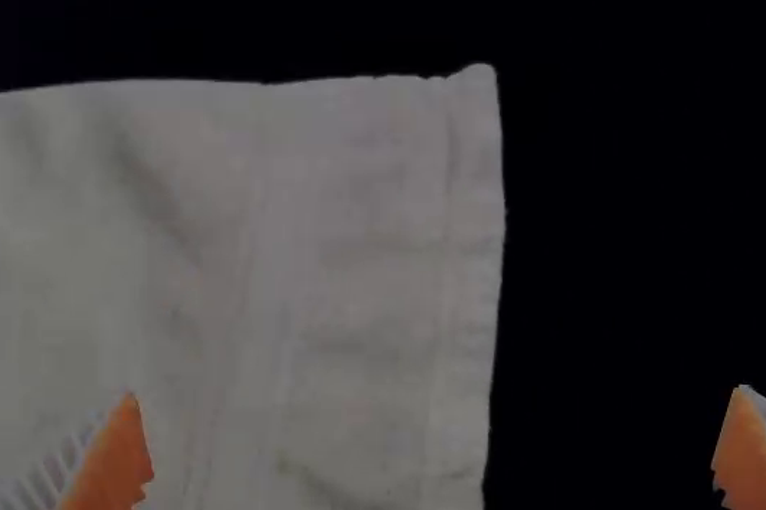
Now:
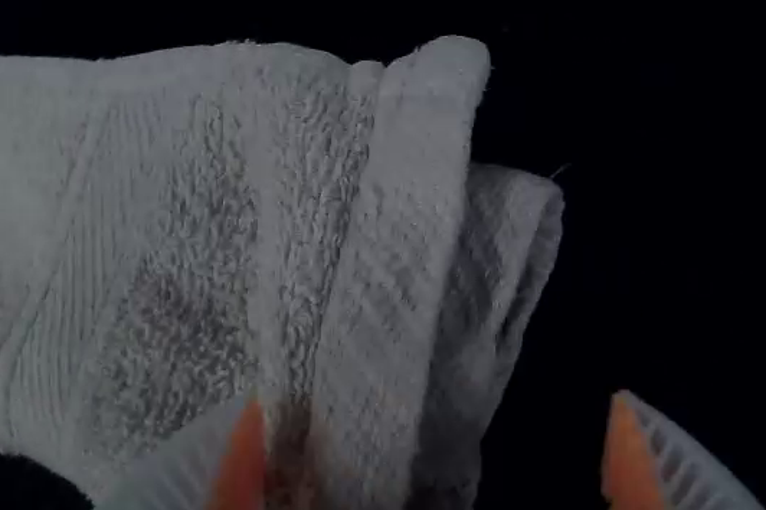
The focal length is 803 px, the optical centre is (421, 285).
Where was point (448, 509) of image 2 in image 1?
out of view
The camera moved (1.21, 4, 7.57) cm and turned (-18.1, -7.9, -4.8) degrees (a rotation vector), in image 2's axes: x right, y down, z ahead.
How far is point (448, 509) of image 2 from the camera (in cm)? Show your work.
Same point in image 1: out of view, so can't triangulate
Depth by eye ≈ 12.5 cm
